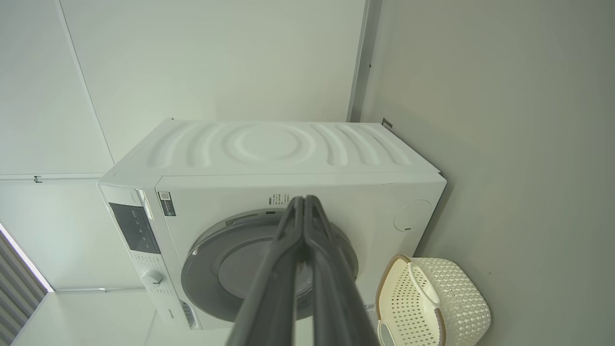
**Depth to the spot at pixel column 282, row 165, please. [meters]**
0.646 m.

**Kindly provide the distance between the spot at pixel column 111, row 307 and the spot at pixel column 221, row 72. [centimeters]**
157.7 cm.

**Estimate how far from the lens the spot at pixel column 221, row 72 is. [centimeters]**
100.3 cm.

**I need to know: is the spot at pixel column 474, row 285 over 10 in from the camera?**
Yes.

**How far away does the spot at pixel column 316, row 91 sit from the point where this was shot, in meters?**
1.097 m.

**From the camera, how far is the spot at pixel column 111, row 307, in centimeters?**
143.5 cm.

